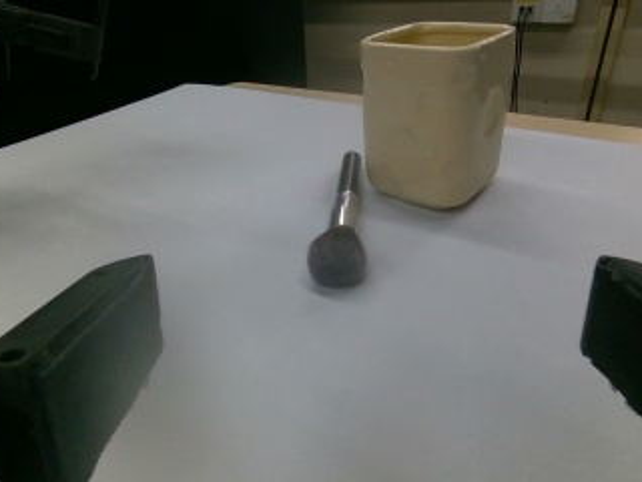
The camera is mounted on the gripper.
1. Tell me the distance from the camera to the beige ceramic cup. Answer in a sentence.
The beige ceramic cup sits about 257 millimetres away.
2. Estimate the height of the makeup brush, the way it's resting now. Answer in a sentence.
It's 25 millimetres tall.
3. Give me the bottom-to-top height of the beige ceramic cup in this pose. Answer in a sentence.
It stands 108 millimetres high.
